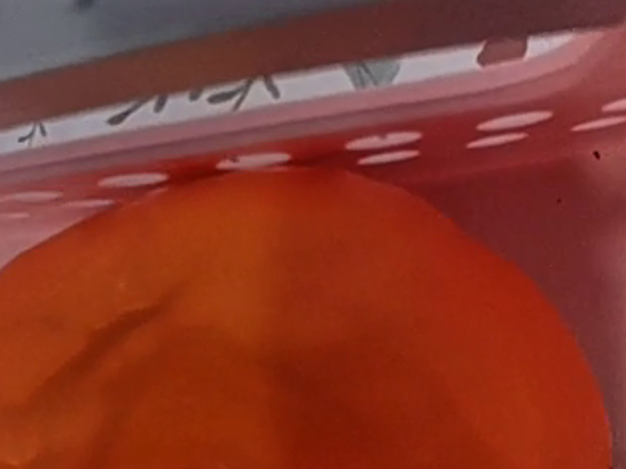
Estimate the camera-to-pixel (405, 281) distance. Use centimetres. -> Approximately 6.7 cm
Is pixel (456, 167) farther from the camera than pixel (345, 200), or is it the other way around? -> Pixel (456, 167)
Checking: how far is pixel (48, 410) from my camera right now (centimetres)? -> Approximately 6.2 cm
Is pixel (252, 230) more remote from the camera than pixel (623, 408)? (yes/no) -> No
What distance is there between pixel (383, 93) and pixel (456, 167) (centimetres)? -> Approximately 4.3 cm
